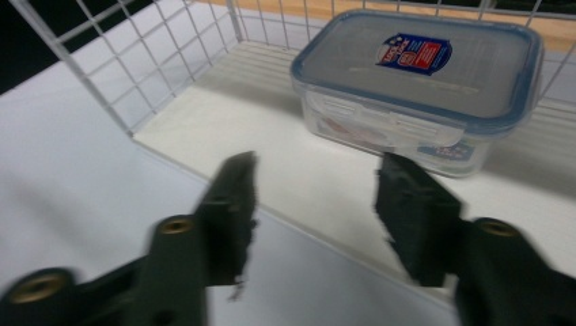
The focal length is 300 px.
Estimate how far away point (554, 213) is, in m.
0.15
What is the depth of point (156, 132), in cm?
24.2
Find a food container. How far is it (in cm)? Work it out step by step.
Pixel: (417, 84)
Edges: (293, 82), (535, 105)
Apparent size = sqrt((535 - 293)^2 + (105 - 82)^2) = 243 px
True size: about 12.0 cm
Distance = focal length * true size / apparent size = 300 * 12.0 / 243 = 14.8 cm
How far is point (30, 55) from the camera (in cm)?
39.3
